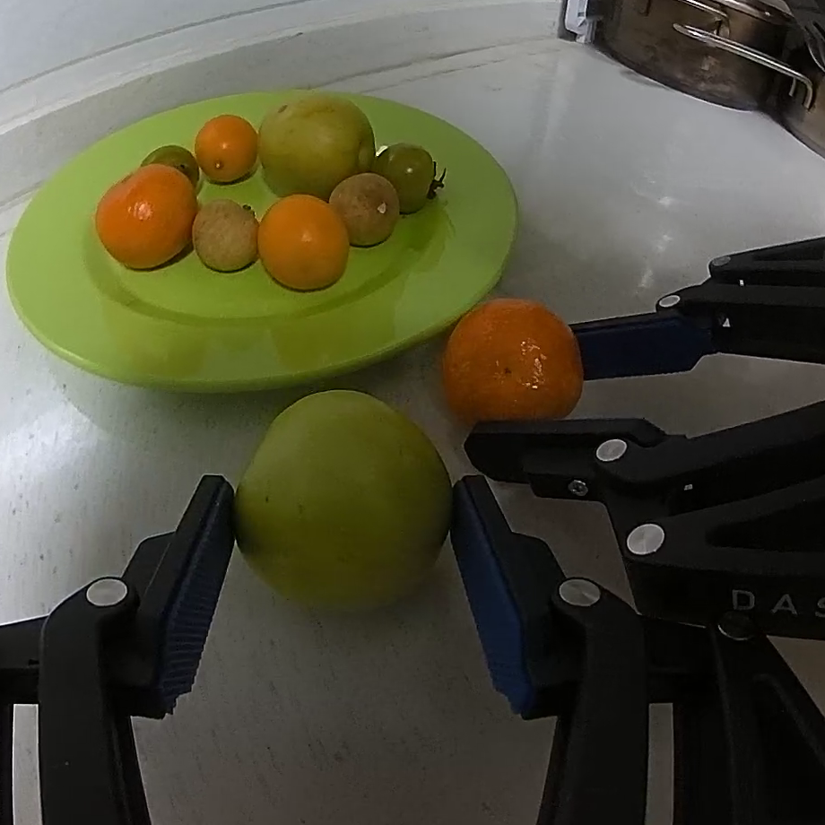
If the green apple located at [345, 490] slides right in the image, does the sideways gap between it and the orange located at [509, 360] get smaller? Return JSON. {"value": "yes"}
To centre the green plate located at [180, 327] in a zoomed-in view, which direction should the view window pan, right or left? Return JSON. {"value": "left"}
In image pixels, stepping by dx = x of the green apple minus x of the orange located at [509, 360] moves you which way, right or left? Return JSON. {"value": "left"}
